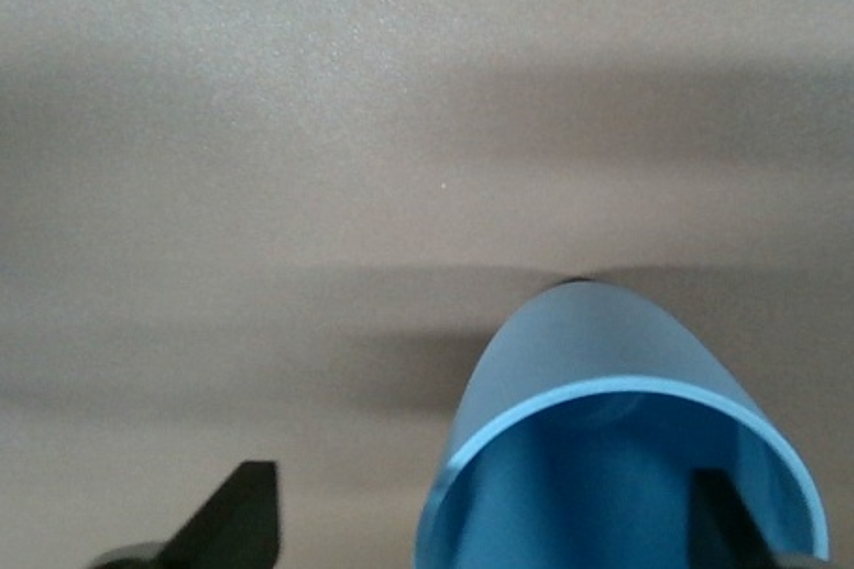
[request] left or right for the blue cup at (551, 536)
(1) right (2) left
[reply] 1
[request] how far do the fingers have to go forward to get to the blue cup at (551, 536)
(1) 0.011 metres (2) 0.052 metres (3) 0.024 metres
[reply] 3
